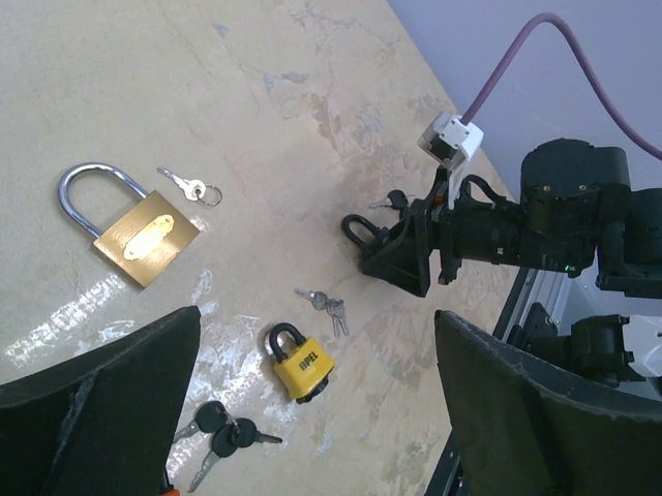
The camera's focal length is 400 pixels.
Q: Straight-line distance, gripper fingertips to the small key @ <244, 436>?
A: 9.0 inches
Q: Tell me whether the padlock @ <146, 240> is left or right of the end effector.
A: left
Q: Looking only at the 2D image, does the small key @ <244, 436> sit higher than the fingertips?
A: no
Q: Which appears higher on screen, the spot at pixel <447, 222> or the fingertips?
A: the spot at pixel <447, 222>
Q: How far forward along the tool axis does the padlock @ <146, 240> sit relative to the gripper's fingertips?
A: 5.3 inches
